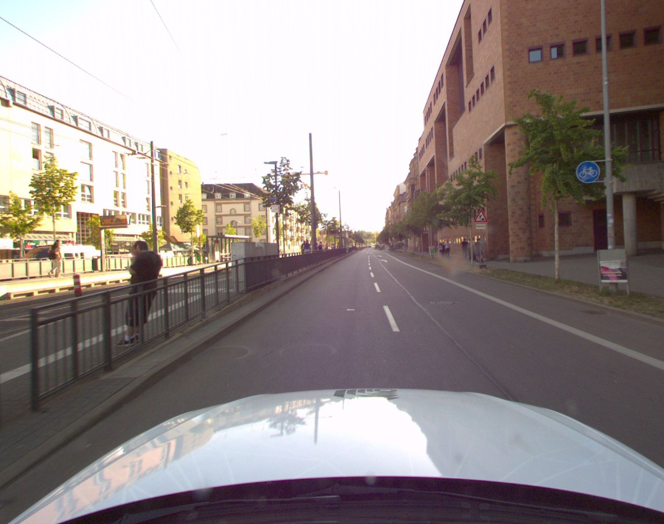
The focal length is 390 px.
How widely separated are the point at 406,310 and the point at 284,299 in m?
4.00

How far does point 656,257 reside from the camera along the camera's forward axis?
1792 cm

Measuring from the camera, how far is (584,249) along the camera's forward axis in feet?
79.8

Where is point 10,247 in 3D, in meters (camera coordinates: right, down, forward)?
(-31.19, -1.44, 40.09)

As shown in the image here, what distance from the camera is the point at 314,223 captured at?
93.1 feet

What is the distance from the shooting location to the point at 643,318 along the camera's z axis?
23.7 feet

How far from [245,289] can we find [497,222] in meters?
22.3

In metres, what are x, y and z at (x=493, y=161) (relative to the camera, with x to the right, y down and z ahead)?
(11.78, -7.22, 26.87)

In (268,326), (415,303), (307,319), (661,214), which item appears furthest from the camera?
(661,214)

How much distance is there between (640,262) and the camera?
16.7 metres

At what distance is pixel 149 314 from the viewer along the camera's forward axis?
5.71 meters

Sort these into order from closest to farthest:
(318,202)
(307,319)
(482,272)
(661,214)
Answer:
(307,319) < (482,272) < (661,214) < (318,202)

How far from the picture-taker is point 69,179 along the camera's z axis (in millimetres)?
19975

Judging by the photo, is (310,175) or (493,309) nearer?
(493,309)

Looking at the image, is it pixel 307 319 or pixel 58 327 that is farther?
pixel 307 319

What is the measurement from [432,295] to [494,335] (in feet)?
17.2

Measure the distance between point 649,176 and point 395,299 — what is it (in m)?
17.3

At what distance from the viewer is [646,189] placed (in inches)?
732

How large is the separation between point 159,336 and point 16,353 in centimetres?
194

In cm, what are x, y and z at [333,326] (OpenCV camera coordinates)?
(5, 122, 750)

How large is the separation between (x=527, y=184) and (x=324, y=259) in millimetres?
15873

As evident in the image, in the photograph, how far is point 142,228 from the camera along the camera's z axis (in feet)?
206

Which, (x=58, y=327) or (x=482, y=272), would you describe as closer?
(x=58, y=327)
